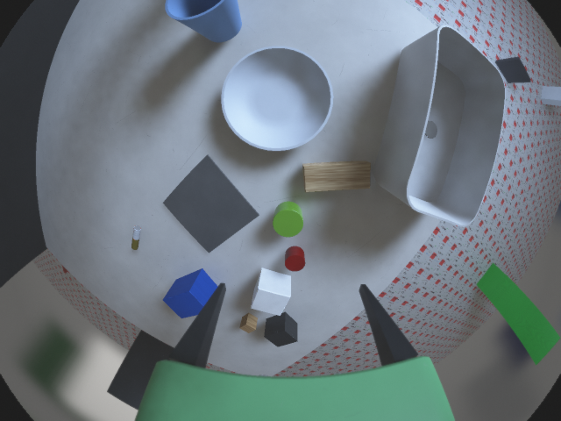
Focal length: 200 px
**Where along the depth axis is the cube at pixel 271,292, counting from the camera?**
The photo places the cube at pixel 271,292 at a depth of 271 millimetres.

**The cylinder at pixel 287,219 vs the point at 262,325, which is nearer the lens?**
Comparing the cylinder at pixel 287,219 with the point at 262,325, the nearer to the camera is the cylinder at pixel 287,219.

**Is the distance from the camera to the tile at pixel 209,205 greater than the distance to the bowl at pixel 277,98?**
yes

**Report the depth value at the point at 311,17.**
The point at 311,17 is at a depth of 175 millimetres.

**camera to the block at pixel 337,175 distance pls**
The camera's distance to the block at pixel 337,175 comes out to 236 millimetres.

